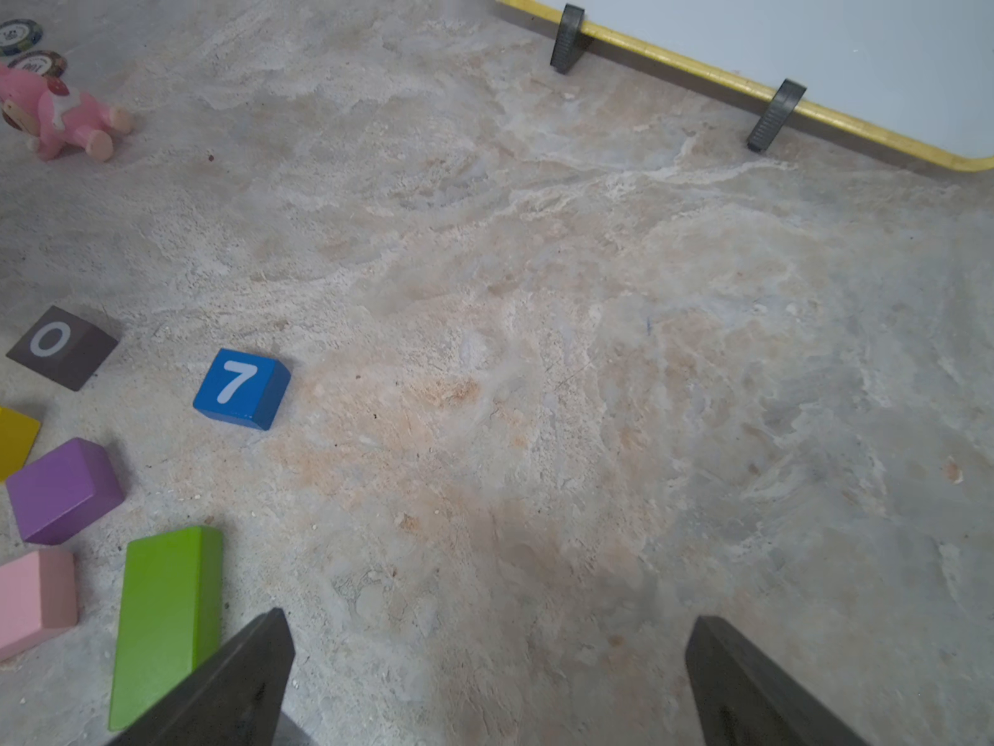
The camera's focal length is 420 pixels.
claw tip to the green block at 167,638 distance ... 0.139 m
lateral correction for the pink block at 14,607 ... 0.185 m left
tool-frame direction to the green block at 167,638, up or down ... down
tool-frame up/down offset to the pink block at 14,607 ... 0.054 m down
